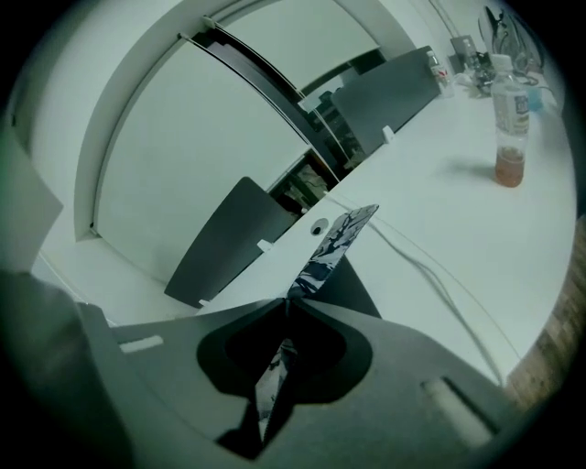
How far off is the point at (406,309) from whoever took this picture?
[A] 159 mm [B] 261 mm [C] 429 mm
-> A
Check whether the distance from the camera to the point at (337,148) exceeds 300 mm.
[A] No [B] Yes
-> B
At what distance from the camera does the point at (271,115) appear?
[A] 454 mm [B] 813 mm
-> A
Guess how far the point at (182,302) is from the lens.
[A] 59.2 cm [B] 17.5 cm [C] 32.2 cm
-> A
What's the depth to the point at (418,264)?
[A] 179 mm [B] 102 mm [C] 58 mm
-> A
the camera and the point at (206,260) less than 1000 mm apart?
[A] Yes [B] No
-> A
